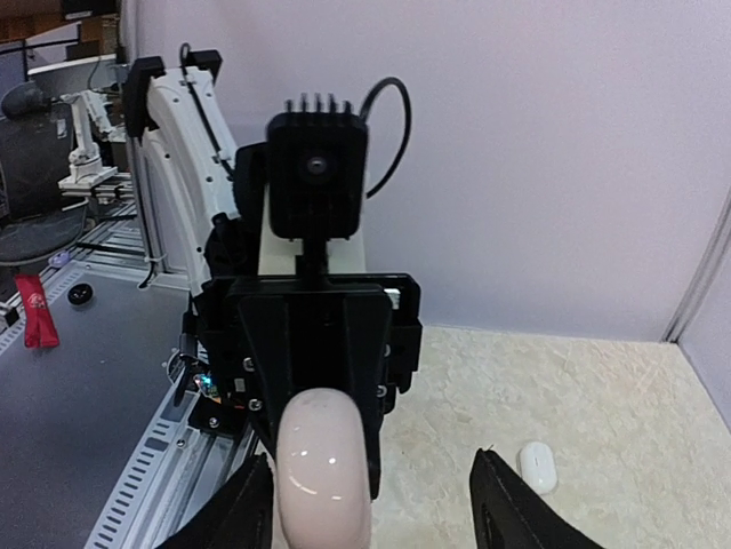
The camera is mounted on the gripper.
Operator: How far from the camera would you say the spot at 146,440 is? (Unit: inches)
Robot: It's about 14.6 in away.
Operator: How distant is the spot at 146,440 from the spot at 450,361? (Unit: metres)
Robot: Around 0.410 m, point to point.
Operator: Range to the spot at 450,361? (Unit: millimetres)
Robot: Depth: 532 mm.
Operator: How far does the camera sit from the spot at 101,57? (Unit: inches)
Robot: That's 23.2 in.
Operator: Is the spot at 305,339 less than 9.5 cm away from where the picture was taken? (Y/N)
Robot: N
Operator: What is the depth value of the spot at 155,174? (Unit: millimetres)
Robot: Roughly 566 mm.
